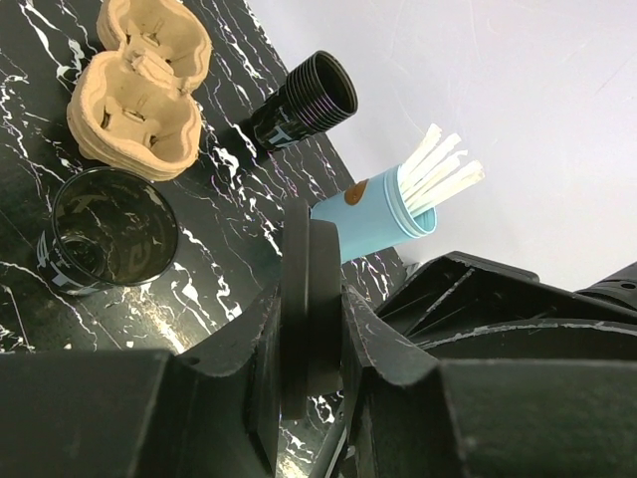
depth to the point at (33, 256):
0.31 metres
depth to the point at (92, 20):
0.41 metres
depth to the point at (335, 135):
0.73 metres
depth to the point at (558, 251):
0.72 metres
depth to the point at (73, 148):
0.36 metres
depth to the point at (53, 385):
0.03 metres
